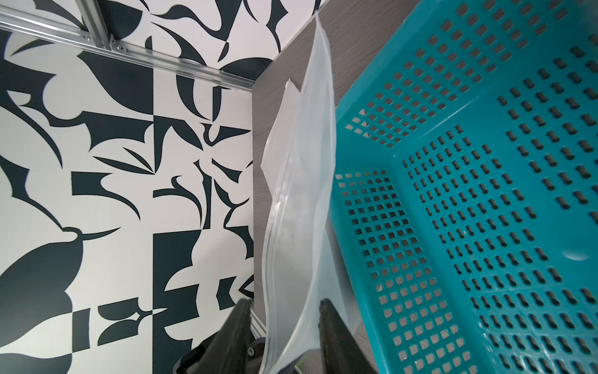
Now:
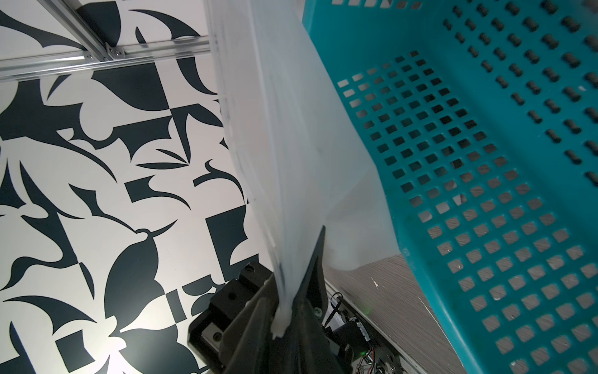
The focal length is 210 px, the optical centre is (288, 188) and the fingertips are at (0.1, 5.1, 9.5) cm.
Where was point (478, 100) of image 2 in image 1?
[415, 217]
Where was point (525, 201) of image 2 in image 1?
[432, 290]
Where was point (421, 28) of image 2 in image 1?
[390, 158]
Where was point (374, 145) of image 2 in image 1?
[353, 227]
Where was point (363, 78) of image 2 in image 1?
[352, 178]
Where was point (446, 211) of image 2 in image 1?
[390, 286]
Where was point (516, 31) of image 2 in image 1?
[439, 187]
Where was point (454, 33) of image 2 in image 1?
[407, 170]
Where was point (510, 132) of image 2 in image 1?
[429, 243]
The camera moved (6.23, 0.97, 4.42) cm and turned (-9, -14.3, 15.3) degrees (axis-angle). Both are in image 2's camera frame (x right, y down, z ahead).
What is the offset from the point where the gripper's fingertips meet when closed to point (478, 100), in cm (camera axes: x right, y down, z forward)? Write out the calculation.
Match in image 1: (415, 217)
Lens distortion: small, but non-square pixels can throw off triangulation
Depth: about 16.2 cm
Right of the camera: about 14.8 cm
Down from the camera: about -6.4 cm
Offset = (right, down, depth) - fingertips = (14.8, -6.4, 16.2) - (0.1, 5.1, 9.5) = (14.7, -11.5, 6.7) cm
Would closing now pinch that exact spot? no
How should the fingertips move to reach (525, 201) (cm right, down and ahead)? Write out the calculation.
Match in image 1: (432, 290)
Lens distortion: small, but non-square pixels can throw off triangulation
Depth: about 13.8 cm
Right of the camera = (x - centre x) * depth / focal length = (525 - 288) * 13.8 / 210 = 15.6 cm
Down from the camera = (y - centre y) * depth / focal length = (201 - 188) * 13.8 / 210 = 0.9 cm
Offset = (right, down, depth) - fingertips = (15.6, 0.9, 13.8) - (0.1, 5.1, 9.5) = (15.5, -4.2, 4.3) cm
Would closing now pinch that exact spot? no
